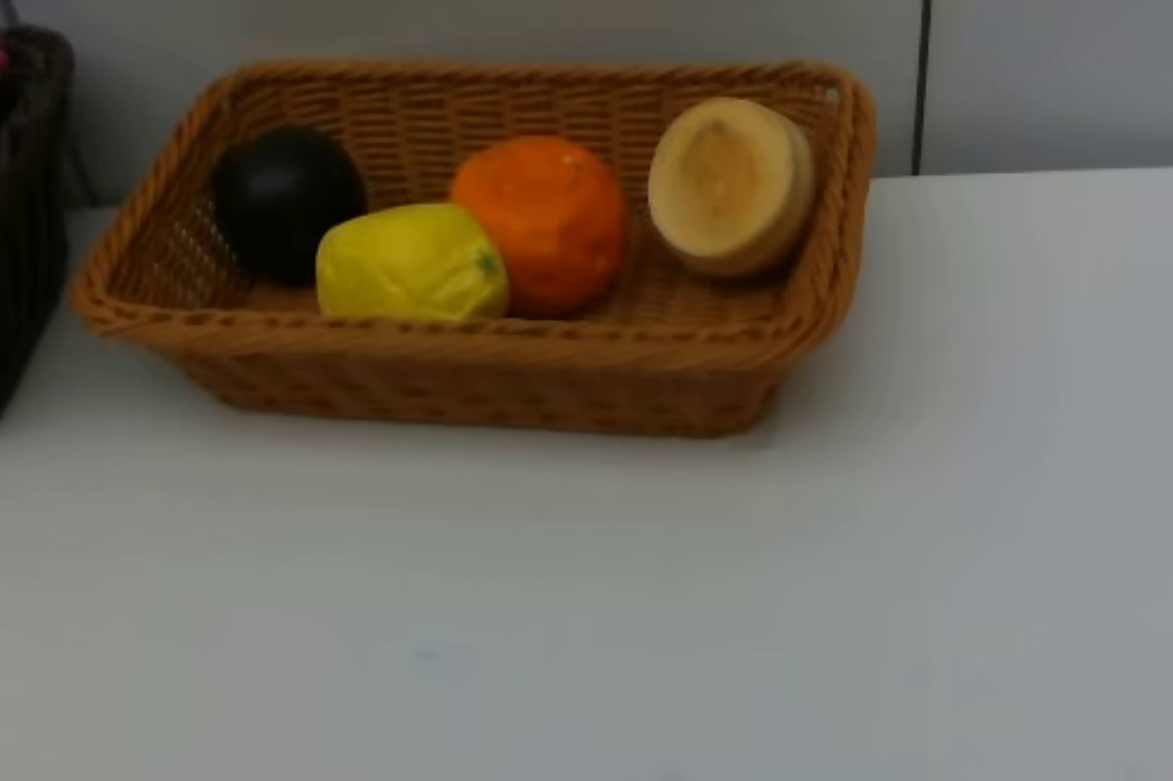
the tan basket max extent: 0.298 m.
